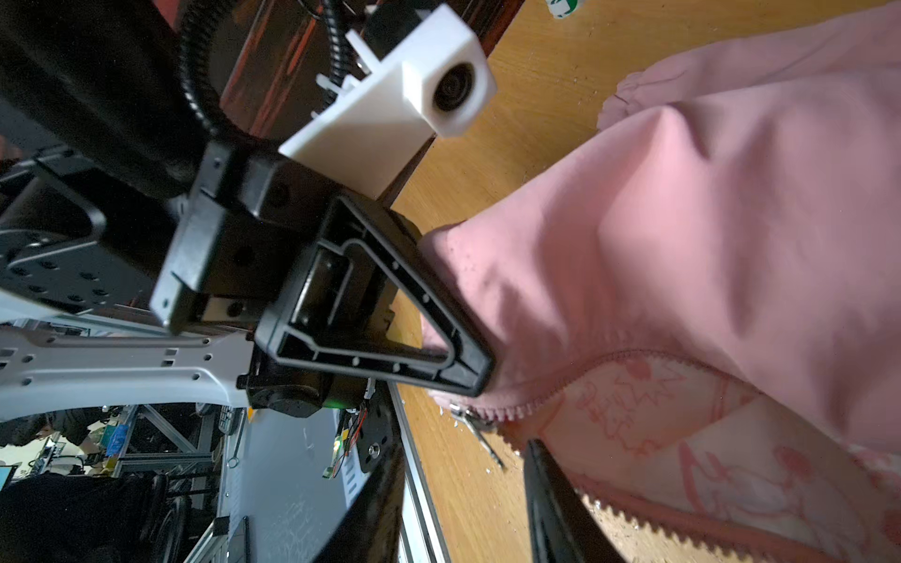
Relative to my fingertips, how far to the side is the slider @ column 460, row 413 (centimeters)? -> right by 0.2 centimeters
